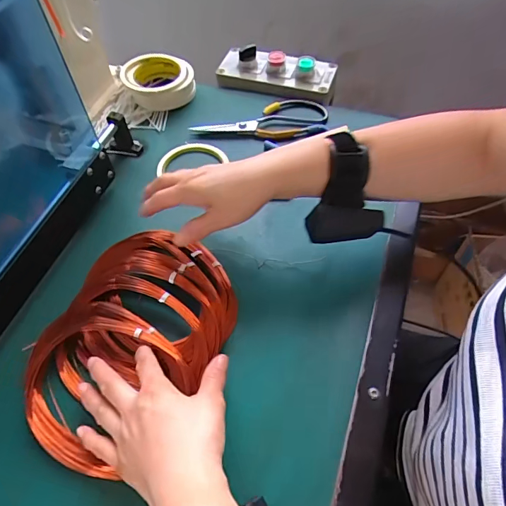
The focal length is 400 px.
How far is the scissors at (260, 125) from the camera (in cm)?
56.1
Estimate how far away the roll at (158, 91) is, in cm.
59.3
